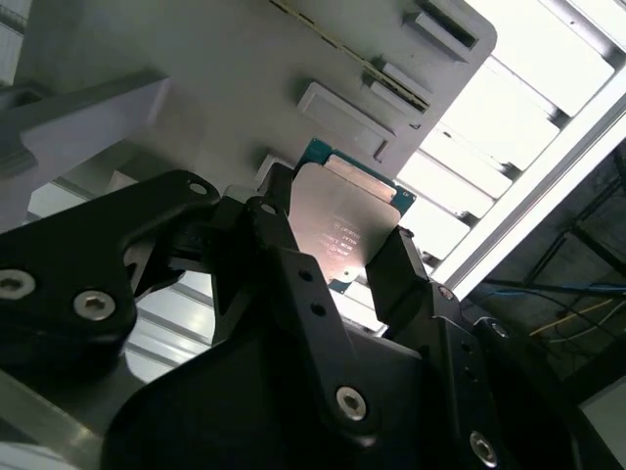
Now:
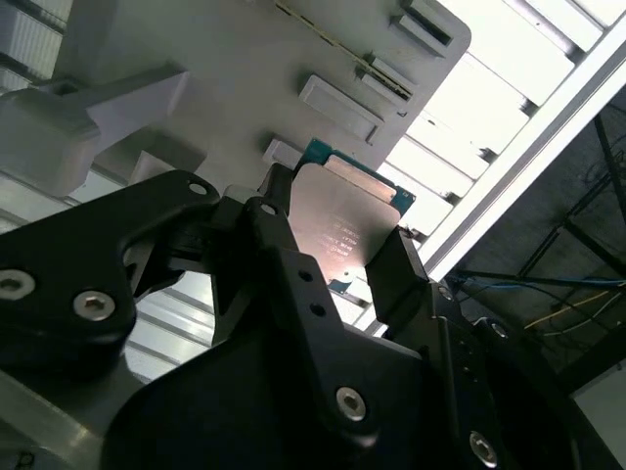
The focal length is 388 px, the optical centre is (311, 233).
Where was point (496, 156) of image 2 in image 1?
[520, 172]
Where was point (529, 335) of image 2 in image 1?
[534, 341]
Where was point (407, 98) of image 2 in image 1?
[422, 109]
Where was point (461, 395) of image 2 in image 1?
on the gripper
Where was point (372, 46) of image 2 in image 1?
[381, 49]
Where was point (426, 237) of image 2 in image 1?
[442, 260]
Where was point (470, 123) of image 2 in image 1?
[492, 136]
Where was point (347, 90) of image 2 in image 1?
[353, 100]
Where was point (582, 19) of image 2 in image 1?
out of view
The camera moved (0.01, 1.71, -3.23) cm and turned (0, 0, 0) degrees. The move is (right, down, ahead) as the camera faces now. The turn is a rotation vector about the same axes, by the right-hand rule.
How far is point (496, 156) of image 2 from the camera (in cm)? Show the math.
Match in image 1: (520, 172)
Lens distortion: small
Corrected for the turn = (520, 172) rotated by (0, 0, 0) degrees = (520, 172)
Disparity in x = 520 − 496 = 24 px
Pixels from centre = 520 − 311 = 209 px
Depth = (focal length × move right − pixels from centre × move ahead) / disparity = (388 × 0.01 − 209 × (-3.23)) / 24 = (3.88 − (-675.07)) / 24 = 678.95 / 24 = 28.3 cm
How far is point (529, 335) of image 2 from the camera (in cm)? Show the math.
Match in image 1: (534, 341)
Lens distortion: small
Corrected for the turn = (534, 341) rotated by (0, 0, 0) degrees = (534, 341)
Disparity in y = 341 − 335 = 6 px, too small to triangulate
Depth by eye ≈ 140.8 cm
